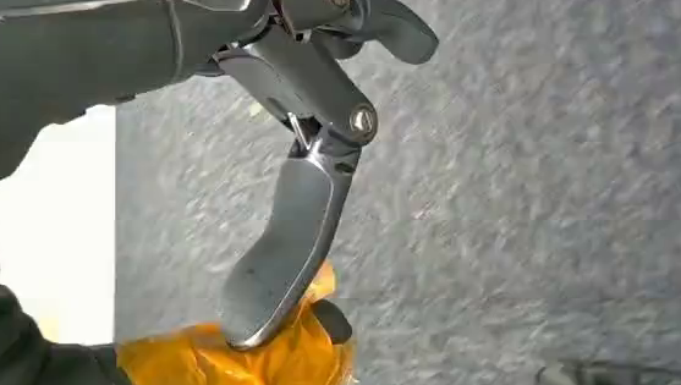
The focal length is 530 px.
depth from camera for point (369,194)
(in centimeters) 77.2 centimeters.
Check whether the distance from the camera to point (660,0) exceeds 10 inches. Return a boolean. True
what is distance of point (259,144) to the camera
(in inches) 37.0 inches.
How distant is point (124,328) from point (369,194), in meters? 0.776 meters.
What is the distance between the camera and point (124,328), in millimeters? 1227 millimeters.
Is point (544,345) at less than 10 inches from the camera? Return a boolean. False
